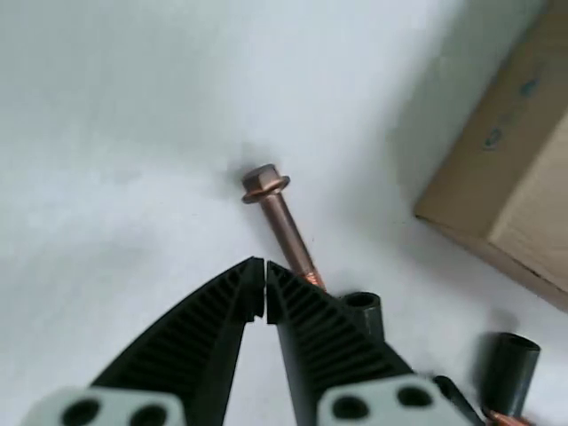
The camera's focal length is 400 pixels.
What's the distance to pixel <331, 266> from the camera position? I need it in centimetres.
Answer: ~17.9 cm.
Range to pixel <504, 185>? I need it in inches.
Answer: ~5.2 in.
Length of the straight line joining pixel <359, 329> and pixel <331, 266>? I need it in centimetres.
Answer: ~8.1 cm.
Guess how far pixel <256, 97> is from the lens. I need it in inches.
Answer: ~6.5 in.
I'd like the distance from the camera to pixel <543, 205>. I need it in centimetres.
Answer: ~13.1 cm.
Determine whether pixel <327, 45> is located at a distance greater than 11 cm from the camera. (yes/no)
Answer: Yes.
